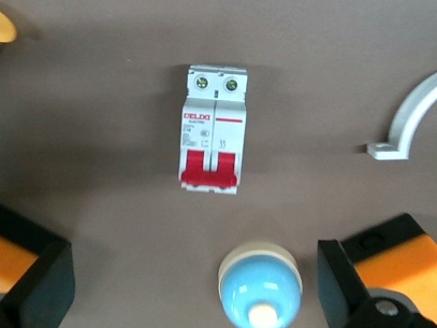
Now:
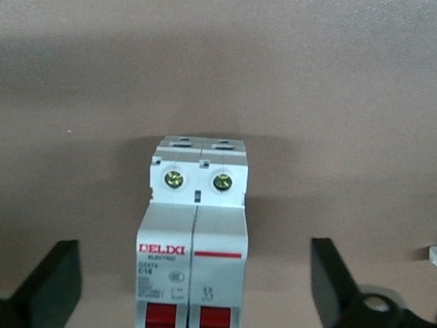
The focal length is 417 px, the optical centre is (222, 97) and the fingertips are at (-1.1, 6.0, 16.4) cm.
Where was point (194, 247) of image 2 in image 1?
[215, 115]
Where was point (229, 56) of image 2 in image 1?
[236, 11]
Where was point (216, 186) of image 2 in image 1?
[227, 87]
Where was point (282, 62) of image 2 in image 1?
[272, 16]
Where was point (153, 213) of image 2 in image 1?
[189, 102]
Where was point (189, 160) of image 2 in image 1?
[211, 72]
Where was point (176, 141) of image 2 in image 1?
[201, 65]
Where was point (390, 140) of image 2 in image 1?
[341, 70]
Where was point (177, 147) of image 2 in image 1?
[203, 67]
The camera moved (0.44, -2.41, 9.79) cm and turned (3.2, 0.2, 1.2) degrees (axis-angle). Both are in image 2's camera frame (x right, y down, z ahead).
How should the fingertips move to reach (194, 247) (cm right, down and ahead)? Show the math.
In image 1: (215, 115)
Lens distortion: small
With the camera's turn undone = (215, 115) rotated by (-3.2, -0.2, -1.2) degrees = (214, 139)
Disparity in y = 139 − 247 = -108 px
Pixels from centre = 139 − 97 = 42 px
Depth = (focal length × move down − pixels from centre × move ahead) / disparity = (417 × (-2.41) − 42 × 9.79) / (-108) = (-1004.97 − 411.18) / (-108) = -1416.15 / (-108) = 13.1 cm
Right of the camera = (x − centre x) × depth / focal length = (194 − 222) × 13.1 / 417 = -0.9 cm
Down from the camera = (y − centre y) × depth / focal length = (247 − 97) × 13.1 / 417 = 4.7 cm
From the fingertips = (right, down, depth) − fingertips = (-0.9, 4.7, 13.1) − (-1.1, 6.0, 16.4) = (0.2, -1.3, -3.3) cm
Between the fingers? maybe
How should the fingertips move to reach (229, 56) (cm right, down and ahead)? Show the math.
In image 1: (236, 11)
Lens distortion: small
With the camera's turn undone = (236, 11) rotated by (-3.2, -0.2, -1.2) degrees = (233, 35)
Disparity in y = 35 − 56 = -21 px
Pixels from centre = 35 − 97 = -62 px
Depth = (focal length × move down − pixels from centre × move ahead) / disparity = (417 × (-2.41) − (-62) × 9.79) / (-21) = (-1004.97 − (-606.98)) / (-21) = -397.99 / (-21) = 19.0 cm
Right of the camera = (x − centre x) × depth / focal length = (229 − 222) × 19.0 / 417 = 0.3 cm
Down from the camera = (y − centre y) × depth / focal length = (56 − 97) × 19.0 / 417 = -1.9 cm
From the fingertips = (right, down, depth) − fingertips = (0.3, -1.9, 19.0) − (-1.1, 6.0, 16.4) = (1.4, -7.9, 2.6) cm
Between the fingers? no
